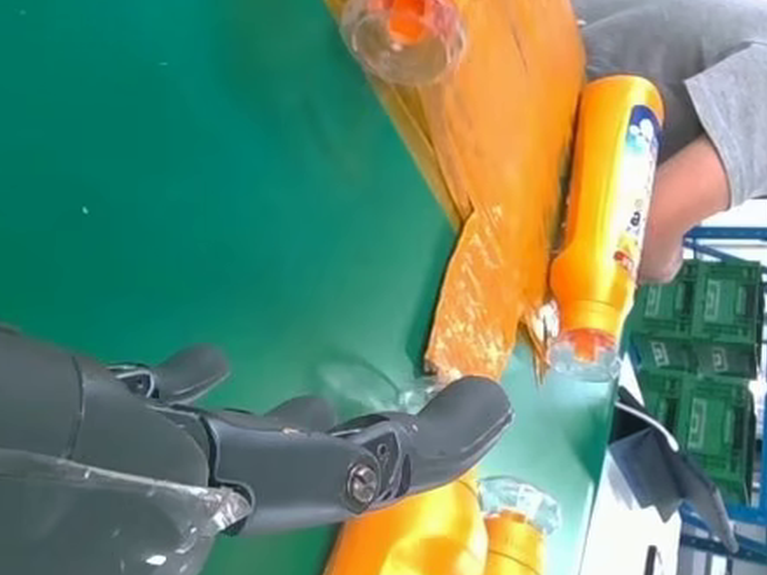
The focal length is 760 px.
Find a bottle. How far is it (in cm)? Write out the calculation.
Pixel: (615, 149)
Opposite edges: (576, 373), (627, 75)
Span in pixels = sqrt((627 - 576)**2 + (373 - 75)**2) = 302 px
Actual span ~ 28.3 cm
Distance from the camera = focal length * actual span / span in pixels = 760 * 28.3 / 302 = 71.2 cm
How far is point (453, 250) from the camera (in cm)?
52.3
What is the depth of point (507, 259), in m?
0.593
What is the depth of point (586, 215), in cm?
66.0
